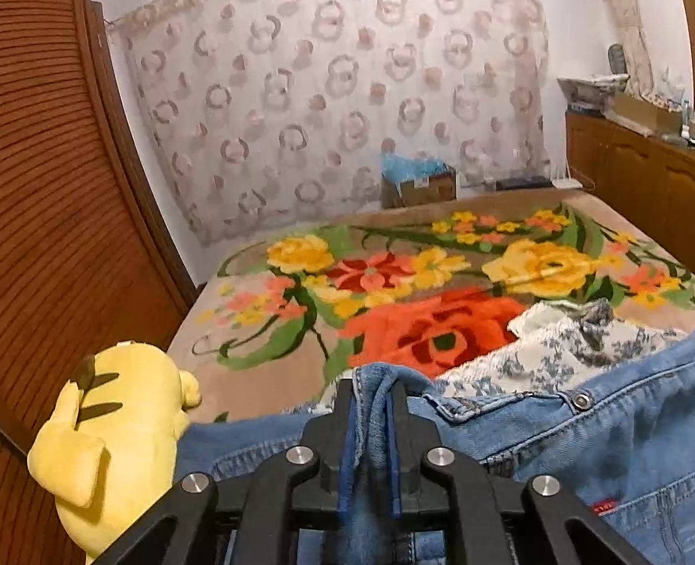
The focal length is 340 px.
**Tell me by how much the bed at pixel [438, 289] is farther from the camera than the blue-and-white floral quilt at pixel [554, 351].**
About 27.1 centimetres.

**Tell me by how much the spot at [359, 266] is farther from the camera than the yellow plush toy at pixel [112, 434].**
About 55.4 centimetres.

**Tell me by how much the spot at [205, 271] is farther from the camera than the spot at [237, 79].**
About 57.5 centimetres.

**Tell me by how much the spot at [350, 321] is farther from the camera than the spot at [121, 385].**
About 28.3 centimetres.

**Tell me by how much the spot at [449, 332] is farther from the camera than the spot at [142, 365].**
About 15.5 centimetres.

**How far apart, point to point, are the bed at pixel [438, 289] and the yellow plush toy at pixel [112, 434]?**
About 70.7 centimetres.

